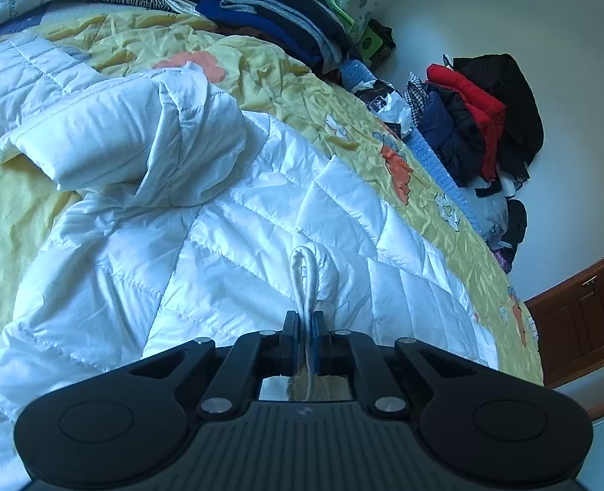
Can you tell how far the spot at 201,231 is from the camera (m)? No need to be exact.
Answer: 0.20 m.
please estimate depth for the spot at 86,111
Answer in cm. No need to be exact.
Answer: 12 cm.
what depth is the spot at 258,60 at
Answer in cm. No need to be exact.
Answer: 36 cm.
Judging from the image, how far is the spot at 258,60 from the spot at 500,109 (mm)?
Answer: 1367 mm.
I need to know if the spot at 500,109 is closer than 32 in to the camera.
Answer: No.
